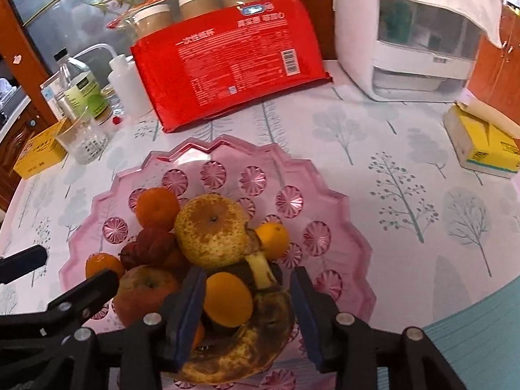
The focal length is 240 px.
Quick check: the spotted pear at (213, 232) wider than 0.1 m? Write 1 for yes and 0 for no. 0
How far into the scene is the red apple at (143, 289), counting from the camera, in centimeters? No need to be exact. Roughly 18 cm from the viewpoint.
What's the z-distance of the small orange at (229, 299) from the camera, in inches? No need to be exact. Its depth is about 6 in.
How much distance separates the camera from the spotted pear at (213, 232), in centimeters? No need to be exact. About 19 cm.
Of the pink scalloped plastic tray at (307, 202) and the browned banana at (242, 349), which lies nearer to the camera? The browned banana is the nearer one.
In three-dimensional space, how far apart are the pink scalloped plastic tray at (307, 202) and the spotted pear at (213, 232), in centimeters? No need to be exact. About 8 cm, straight-line.
